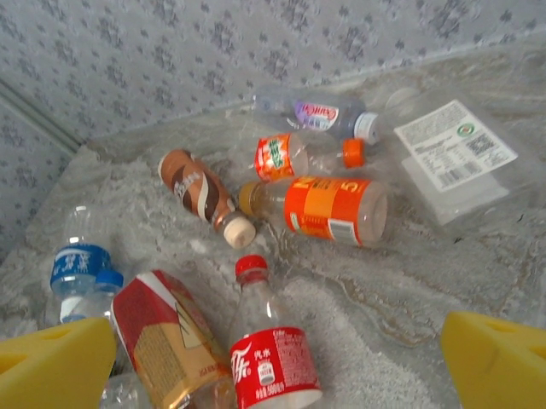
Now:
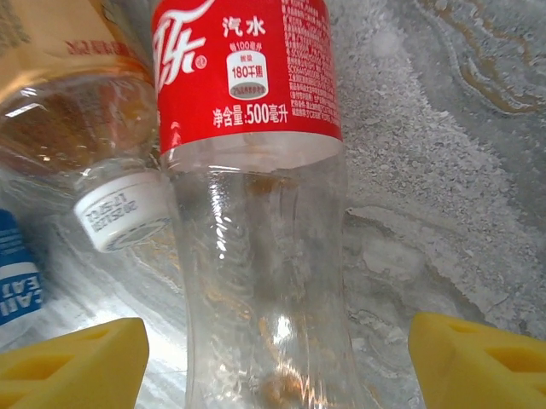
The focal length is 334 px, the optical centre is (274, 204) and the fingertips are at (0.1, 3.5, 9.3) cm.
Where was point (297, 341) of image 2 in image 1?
out of view
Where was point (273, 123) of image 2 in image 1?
[278, 392]
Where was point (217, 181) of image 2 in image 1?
out of view
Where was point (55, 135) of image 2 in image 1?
out of view
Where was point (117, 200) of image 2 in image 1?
out of view
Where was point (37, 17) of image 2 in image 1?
[188, 363]
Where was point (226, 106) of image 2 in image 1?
[260, 388]
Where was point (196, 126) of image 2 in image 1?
[250, 399]
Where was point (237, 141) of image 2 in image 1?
[266, 403]
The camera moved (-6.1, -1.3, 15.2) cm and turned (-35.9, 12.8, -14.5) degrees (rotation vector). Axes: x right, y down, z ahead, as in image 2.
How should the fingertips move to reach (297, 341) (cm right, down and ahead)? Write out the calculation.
Same point in image 1: out of view, so can't triangulate
Depth ≈ 13.4 cm
Right of the camera = (x - centre x) × depth / focal length = (297 - 274) × 13.4 / 334 = 0.9 cm
Down from the camera = (y - centre y) × depth / focal length = (341 - 204) × 13.4 / 334 = 5.5 cm
From the fingertips = (right, down, depth) - fingertips = (0.9, 5.5, 13.4) - (0.1, 3.5, 9.3) = (0.8, 2.0, 4.1) cm
Would closing now pinch that exact spot? no
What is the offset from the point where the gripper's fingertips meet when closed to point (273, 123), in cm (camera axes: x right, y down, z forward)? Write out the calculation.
Same point in image 1: (278, 392)
Lens distortion: small
Without the rotation = (278, 392) rotated by (35.9, -12.8, 14.5) degrees = (187, 155)
Shift in x = 187 - 273 = -86 px
Pixels from centre = 187 - 274 = -87 px
Depth = (focal length × move right - pixels from centre × move ahead) / shift = (334 × (-6.1) - (-87) × 15.2) / (-86) = (-2037.4 - (-1322.4)) / (-86) = -715 / (-86) = 8.3 cm
Right of the camera = (x - centre x) × depth / focal length = (273 - 274) × 8.3 / 334 = 0.0 cm
Down from the camera = (y - centre y) × depth / focal length = (123 - 204) × 8.3 / 334 = -2.0 cm
From the fingertips = (right, down, depth) - fingertips = (0.0, -2.0, 8.3) - (0.1, 3.5, 9.3) = (-0.1, -5.5, -1.0) cm
Would closing now pinch that exact spot? no
